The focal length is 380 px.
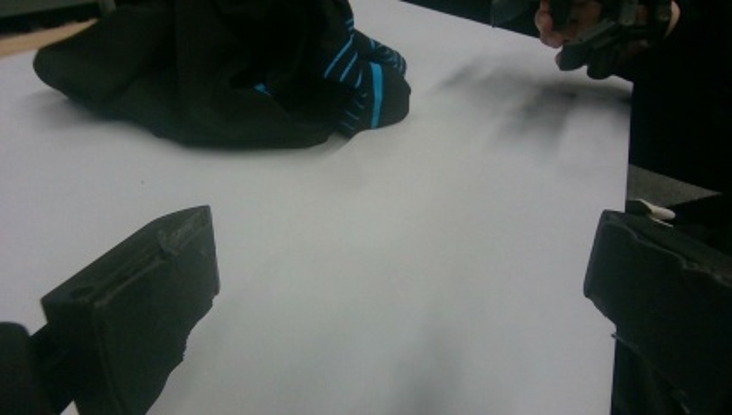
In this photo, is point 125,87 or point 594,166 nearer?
point 125,87

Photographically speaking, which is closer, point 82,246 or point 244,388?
point 244,388

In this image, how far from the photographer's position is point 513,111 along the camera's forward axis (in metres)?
0.360

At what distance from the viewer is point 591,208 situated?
10.31 inches

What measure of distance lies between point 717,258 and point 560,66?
0.267 m

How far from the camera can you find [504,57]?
0.468 metres

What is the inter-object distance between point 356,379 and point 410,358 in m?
0.026

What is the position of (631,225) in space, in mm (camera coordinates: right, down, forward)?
(54, 4, 75)

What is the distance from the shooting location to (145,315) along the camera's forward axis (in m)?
0.063

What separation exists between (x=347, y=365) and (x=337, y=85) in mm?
195

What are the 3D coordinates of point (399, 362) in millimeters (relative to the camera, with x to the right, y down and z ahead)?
(15, 68, 163)

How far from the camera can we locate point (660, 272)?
67mm

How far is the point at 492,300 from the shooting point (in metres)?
0.193

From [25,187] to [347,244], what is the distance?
0.186 metres

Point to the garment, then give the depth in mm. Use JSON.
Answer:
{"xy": [225, 78], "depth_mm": 256}

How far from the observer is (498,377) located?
163mm

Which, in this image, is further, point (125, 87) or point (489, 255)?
point (125, 87)

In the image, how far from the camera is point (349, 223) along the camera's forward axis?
221 millimetres
